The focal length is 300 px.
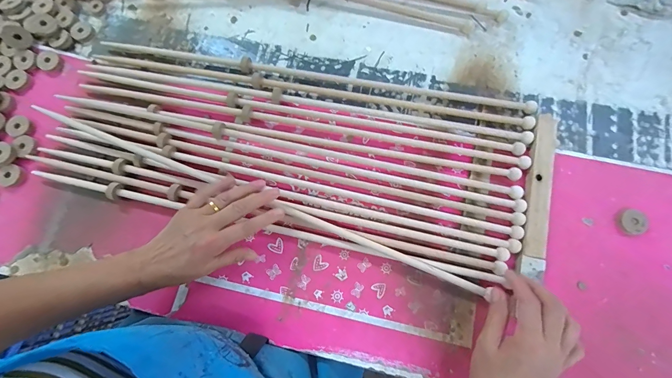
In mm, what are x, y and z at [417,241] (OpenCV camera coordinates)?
(115, 74, 423)

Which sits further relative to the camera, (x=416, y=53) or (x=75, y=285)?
(x=416, y=53)

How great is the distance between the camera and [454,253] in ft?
1.361

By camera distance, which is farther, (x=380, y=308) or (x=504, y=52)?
(x=504, y=52)

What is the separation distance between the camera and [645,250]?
41.2cm

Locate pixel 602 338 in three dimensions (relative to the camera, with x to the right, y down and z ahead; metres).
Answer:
(0.349, 0.196, 0.390)

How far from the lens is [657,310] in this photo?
1.285ft

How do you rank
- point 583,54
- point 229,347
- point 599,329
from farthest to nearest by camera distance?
point 583,54, point 599,329, point 229,347

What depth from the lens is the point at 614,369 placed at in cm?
38.2

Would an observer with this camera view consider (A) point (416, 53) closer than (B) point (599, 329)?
No

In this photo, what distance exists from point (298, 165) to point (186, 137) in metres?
0.175

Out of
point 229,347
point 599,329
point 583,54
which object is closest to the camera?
point 229,347

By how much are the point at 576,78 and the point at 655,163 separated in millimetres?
167

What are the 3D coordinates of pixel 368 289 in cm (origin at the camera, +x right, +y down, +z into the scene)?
(4.5, 13.8, 41.1)

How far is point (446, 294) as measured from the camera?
0.406 m

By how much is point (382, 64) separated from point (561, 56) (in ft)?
0.952

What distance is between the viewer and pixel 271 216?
37.7cm

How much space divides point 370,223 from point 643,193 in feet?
1.287

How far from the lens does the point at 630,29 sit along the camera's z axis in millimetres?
485

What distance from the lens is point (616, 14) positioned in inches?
19.44

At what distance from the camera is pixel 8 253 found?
42.8cm

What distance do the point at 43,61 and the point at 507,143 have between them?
747 millimetres

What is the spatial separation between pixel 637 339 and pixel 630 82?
37.7 centimetres
